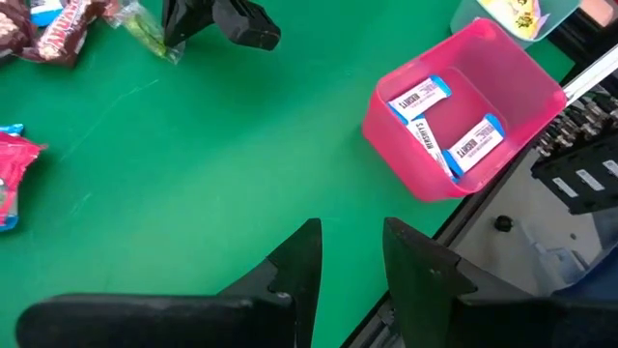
[request] Of the point at [302, 119] and the point at [566, 145], which sits deeper in the scene?
[reply] the point at [566, 145]
[request] Depth check: which is nearer the camera, the point at [546, 175] or the point at [372, 179]?
[reply] the point at [372, 179]
[request] What's the straight distance from the point at [566, 145] over to the point at [379, 183]? Roughly is fine. Don't use digits.
[reply] seventeen inches
[request] the camera and the point at [205, 246] less than 6.3 inches apart? Return a boolean.
[reply] false
[request] What's the distance to the point at [379, 183] from the camera position? Roughly is fine. Don't use digits.
[reply] thirteen inches
